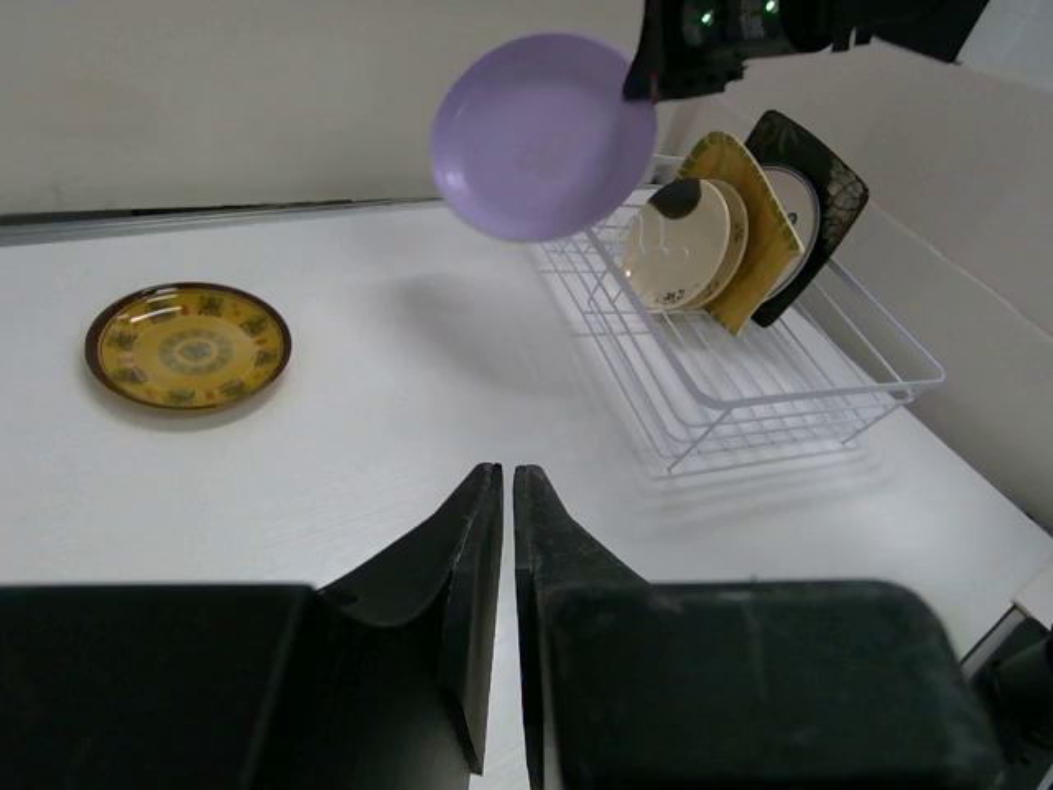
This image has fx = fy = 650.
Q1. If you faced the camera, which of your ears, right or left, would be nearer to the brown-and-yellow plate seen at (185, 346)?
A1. Right.

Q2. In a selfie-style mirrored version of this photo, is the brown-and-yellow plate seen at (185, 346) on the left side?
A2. No.

